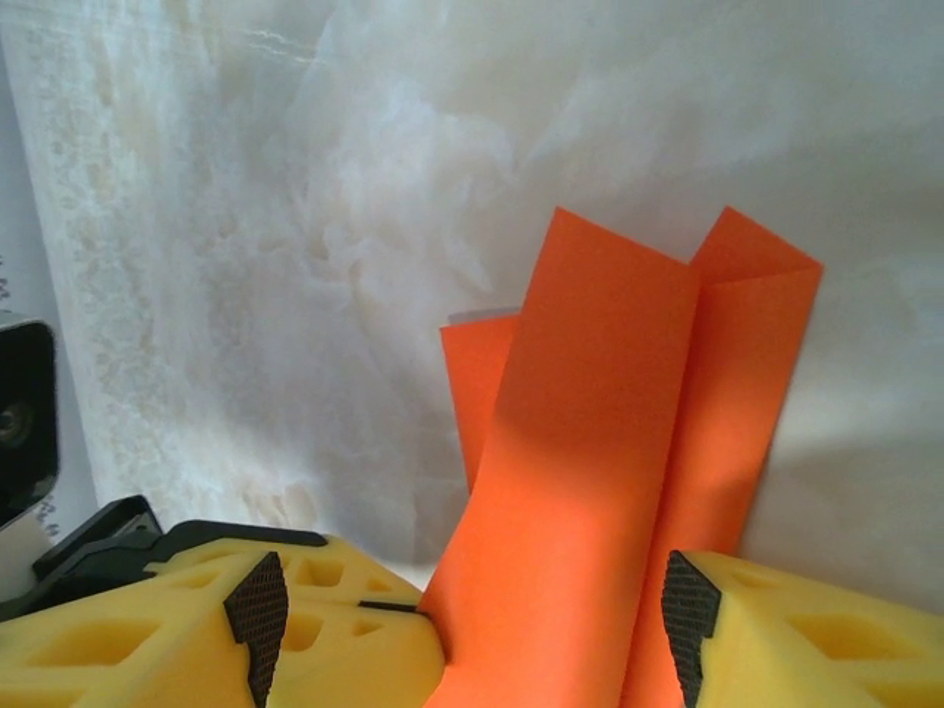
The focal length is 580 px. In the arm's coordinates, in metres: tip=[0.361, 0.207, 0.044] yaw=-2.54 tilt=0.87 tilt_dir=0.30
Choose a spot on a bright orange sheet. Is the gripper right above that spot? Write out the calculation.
Bright orange sheet: pixel (758, 280)
Spot straight below the gripper: (540, 545)
Offset right in the image: about 0.026 m
Offset up in the image: about 0.049 m
Image right, in the arm's axes = (cos(yaw), sin(yaw)) = (cos(-2.54), sin(-2.54)) = (-0.824, -0.566)
Image up, in the arm's axes = (-sin(yaw), cos(yaw)) = (0.566, -0.824)
Move = offset right * image right + offset up * image up = 0.026 * (-0.824, -0.566) + 0.049 * (0.566, -0.824) = (0.006, -0.055) m
Target = tip + move = (0.361, 0.207) + (0.006, -0.055) = (0.367, 0.152) m
Length of the move = sqrt(0.006^2 + (-0.055)^2) = 0.055 m
Lined up (within 0.02 m)? 0.055 >= 0.02, so no
